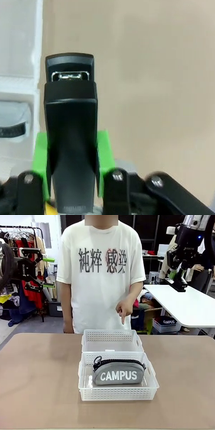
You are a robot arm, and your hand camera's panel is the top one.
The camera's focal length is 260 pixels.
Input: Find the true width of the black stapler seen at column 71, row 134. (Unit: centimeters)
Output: 2.4cm
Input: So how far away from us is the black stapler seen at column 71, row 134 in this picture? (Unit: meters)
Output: 0.123m
